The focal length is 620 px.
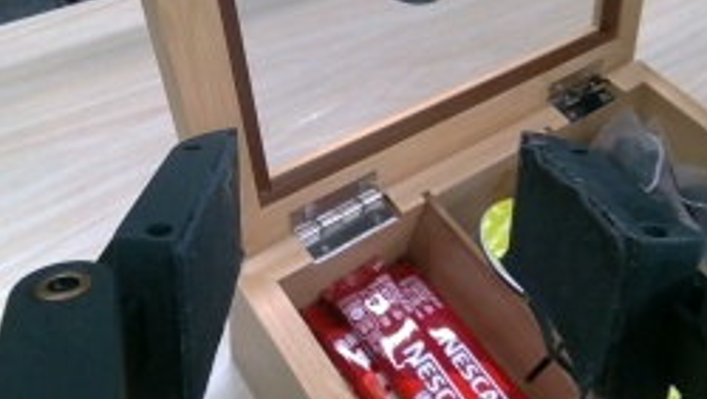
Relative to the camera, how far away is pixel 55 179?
0.30 metres

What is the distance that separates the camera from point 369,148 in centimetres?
22.5

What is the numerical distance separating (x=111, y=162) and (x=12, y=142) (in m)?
0.05

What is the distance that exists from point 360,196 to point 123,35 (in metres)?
0.23

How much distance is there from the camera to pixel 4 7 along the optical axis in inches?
50.65

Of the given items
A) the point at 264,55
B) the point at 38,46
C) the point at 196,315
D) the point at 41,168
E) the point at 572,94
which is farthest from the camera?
the point at 38,46

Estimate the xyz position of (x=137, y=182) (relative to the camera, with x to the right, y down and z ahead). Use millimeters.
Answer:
(-111, -9, 311)

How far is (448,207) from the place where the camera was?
248 millimetres

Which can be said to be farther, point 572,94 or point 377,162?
point 572,94

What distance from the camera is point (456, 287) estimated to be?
242 millimetres

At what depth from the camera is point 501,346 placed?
23.3cm

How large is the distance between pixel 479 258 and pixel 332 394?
0.07m

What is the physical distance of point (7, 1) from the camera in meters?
1.30

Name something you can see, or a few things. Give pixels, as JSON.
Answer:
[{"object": "glass lid", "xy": [394, 24]}]

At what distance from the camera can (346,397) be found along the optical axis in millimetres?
187

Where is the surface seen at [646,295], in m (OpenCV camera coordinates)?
(0.035, 0.011, 0.076)

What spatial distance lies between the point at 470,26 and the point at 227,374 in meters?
0.17

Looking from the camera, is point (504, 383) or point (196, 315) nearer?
point (196, 315)
